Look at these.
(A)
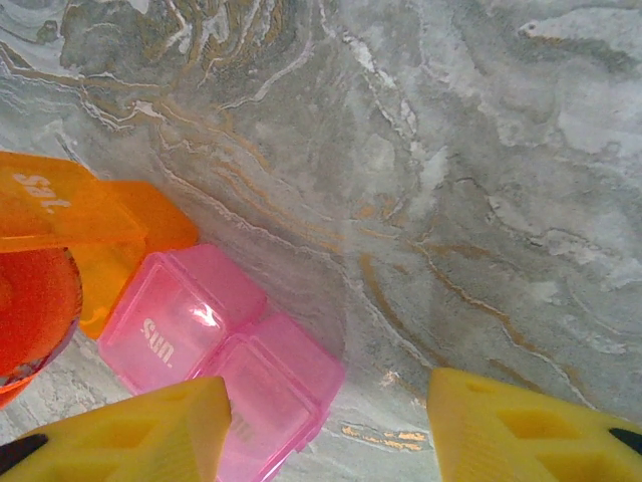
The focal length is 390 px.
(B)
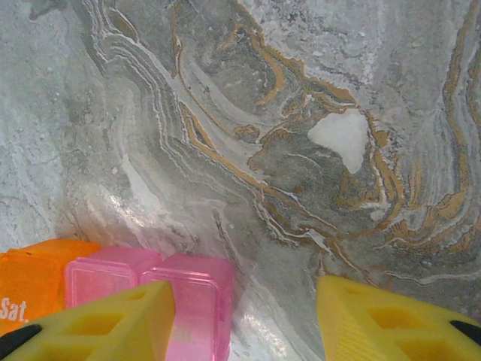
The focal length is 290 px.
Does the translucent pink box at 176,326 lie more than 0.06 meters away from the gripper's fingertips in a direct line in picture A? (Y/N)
N
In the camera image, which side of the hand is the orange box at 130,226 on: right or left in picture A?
Left
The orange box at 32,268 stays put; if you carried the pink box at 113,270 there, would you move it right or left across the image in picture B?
Left
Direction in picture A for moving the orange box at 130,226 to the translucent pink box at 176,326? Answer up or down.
Down
